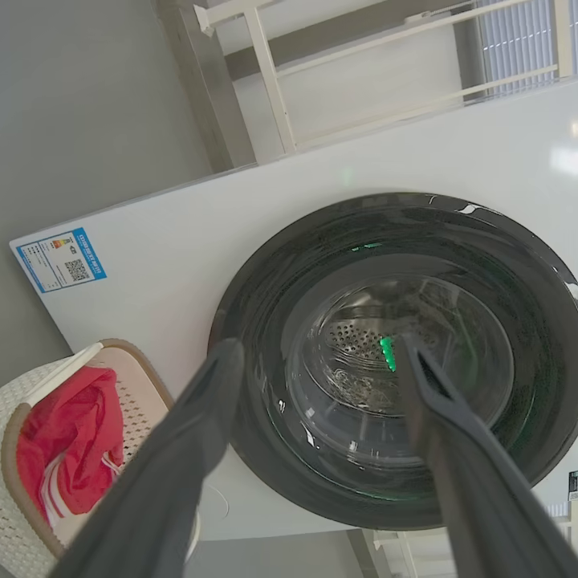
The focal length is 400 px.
**the blue sticker how wide**
6.3 cm

**Depth to the blue sticker, please.**
47.4 cm

